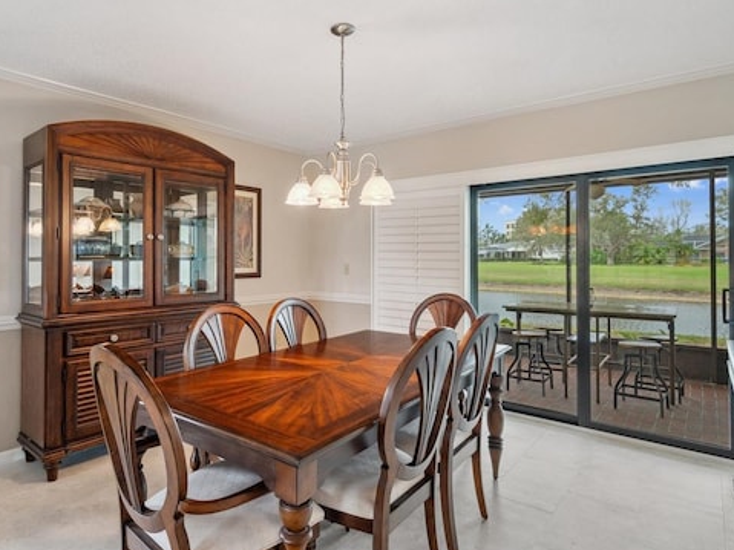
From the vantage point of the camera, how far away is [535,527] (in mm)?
2372

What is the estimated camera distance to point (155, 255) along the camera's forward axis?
3.10m

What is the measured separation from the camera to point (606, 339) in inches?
142

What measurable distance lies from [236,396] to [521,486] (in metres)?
1.85

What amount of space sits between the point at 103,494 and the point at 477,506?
80.4 inches

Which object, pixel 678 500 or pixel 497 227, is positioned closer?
pixel 678 500

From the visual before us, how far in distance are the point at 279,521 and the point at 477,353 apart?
112cm

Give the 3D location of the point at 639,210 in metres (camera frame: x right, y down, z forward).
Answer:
(1.90, -0.46, 3.45)

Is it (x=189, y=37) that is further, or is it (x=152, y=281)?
(x=152, y=281)

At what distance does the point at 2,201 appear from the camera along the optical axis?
8.93 feet

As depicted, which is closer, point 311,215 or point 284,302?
point 284,302

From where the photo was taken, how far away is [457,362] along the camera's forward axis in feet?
6.16

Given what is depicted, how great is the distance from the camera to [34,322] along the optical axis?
8.56 ft

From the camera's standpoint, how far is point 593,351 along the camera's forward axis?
3.63 metres

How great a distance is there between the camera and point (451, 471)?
2.06 m

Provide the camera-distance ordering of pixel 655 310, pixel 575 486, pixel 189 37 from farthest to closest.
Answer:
pixel 655 310 → pixel 575 486 → pixel 189 37

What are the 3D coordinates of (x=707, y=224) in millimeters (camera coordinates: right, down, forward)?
(2200, -336, 3235)

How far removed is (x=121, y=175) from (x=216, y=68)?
0.94 meters

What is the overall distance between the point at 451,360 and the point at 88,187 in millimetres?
2462

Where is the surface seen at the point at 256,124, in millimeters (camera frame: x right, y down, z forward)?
(-972, -1315, 3945)

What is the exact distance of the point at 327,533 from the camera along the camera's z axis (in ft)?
7.30

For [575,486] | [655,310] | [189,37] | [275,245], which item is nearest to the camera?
[189,37]

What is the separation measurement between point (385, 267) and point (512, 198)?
129cm
